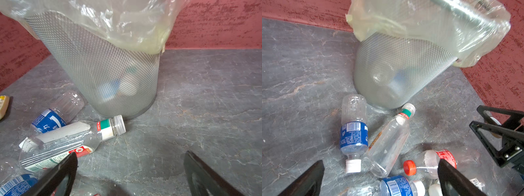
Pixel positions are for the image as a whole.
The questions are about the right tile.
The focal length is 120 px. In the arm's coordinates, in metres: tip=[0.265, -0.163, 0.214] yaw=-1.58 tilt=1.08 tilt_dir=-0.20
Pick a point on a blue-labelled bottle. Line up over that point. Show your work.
Blue-labelled bottle: pixel (353, 135)
Spot straight below the gripper: (349, 176)
Gap right in the image ≈ -0.008 m (measured in the arm's xy plane; from this camera angle, the point appears right of the landing spot)
Gap up in the image ≈ 0.066 m
Image right, in the arm's axes = (cos(yaw), sin(yaw)) = (cos(-1.58), sin(-1.58)) = (-0.009, -1.000)
Image up, in the arm's axes = (-sin(yaw), cos(yaw)) = (1.000, -0.009)
Move = gap right · image right + gap up · image up = -0.008 · (-0.009, -1.000) + 0.066 · (1.000, -0.009) = (0.066, 0.007) m
Goal = tip + move = (0.265, -0.163) + (0.066, 0.007) = (0.331, -0.156) m
Length of the move = √(0.066² + 0.007²) = 0.066 m
Lined up before the move (within 0.02 m)? 0.066 ≥ 0.02, so no
